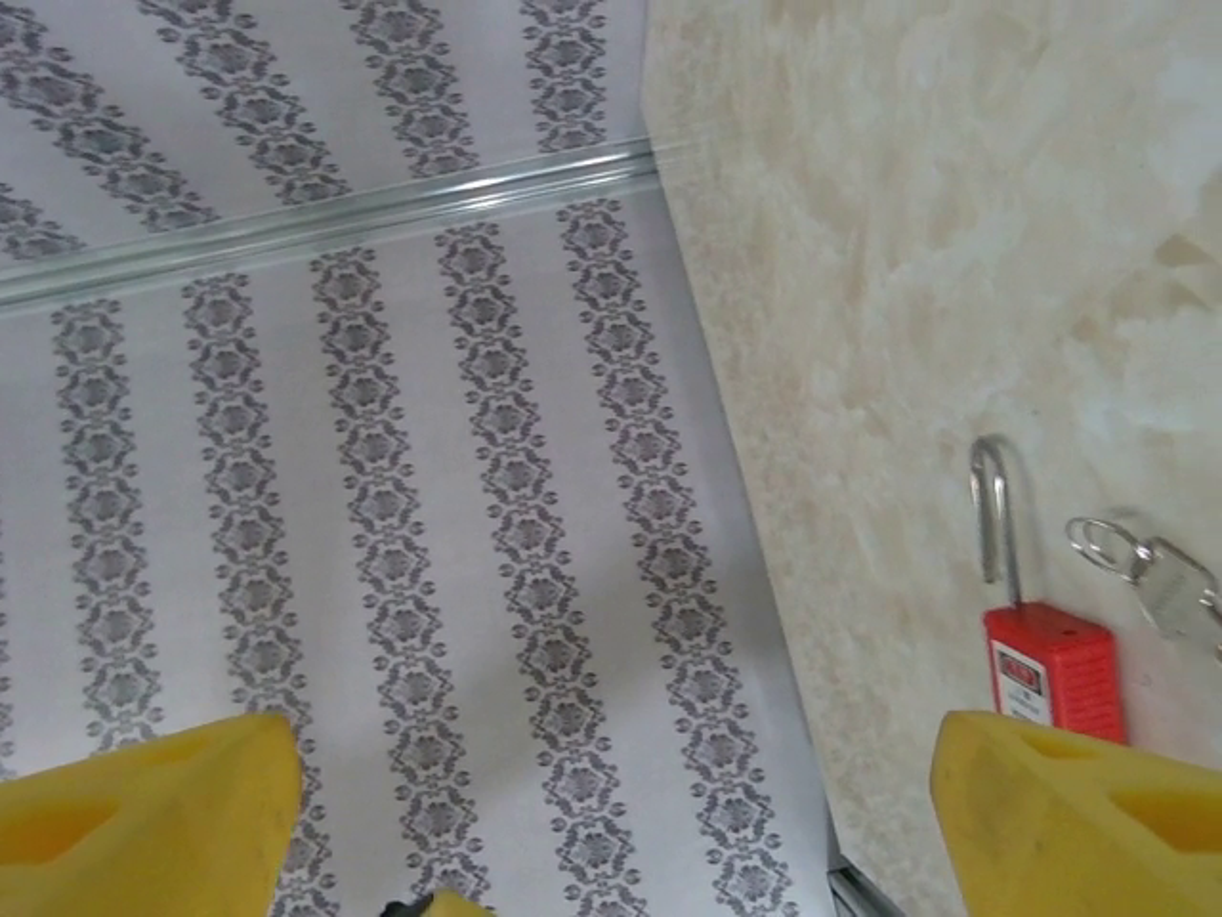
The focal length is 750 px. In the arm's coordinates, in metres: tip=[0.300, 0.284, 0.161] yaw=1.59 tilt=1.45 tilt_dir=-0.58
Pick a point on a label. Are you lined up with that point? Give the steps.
Label: at (1024, 698)
Going straight down, the gripper lands: right of the image
Gap right in the image ~ 0.044 m, after correcting for the viewing angle (in raw pixels, the point is left of the landing spot)
Gap up in the image ~ -0.153 m
Image right, in the arm's axes = (cos(yaw), sin(yaw)) = (cos(1.59), sin(1.59)) = (-0.019, 1.000)
Image up, in the arm's axes = (-sin(yaw), cos(yaw)) = (-1.000, -0.019)
Move = gap right * image right + gap up * image up = 0.044 * (-0.019, 1.000) + (-0.153) * (-1.000, -0.019) = (0.152, 0.047) m
Target = tip + move = (0.300, 0.284) + (0.152, 0.047) = (0.452, 0.331) m
Length of the move = sqrt(0.152**2 + 0.047**2) = 0.159 m
Lined up (within 0.02 m)? 0.159 >= 0.02, so no
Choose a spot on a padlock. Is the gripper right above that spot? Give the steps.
Padlock: at (1054, 667)
Going straight down, the gripper lands: right of the image
Gap right in the image ~ 0.032 m, after correcting for the viewing angle (in raw pixels, the point is left of the landing spot)
Gap up in the image ~ -0.133 m
Image right, in the arm's axes = (cos(yaw), sin(yaw)) = (cos(1.59), sin(1.59)) = (-0.019, 1.000)
Image up, in the arm's axes = (-sin(yaw), cos(yaw)) = (-1.000, -0.019)
Move = gap right * image right + gap up * image up = 0.032 * (-0.019, 1.000) + (-0.133) * (-1.000, -0.019) = (0.132, 0.035) m
Target = tip + move = (0.300, 0.284) + (0.132, 0.035) = (0.432, 0.319) m
Length of the move = sqrt(0.132**2 + 0.035**2) = 0.137 m
Lined up (within 0.02 m)? 0.137 >= 0.02, so no
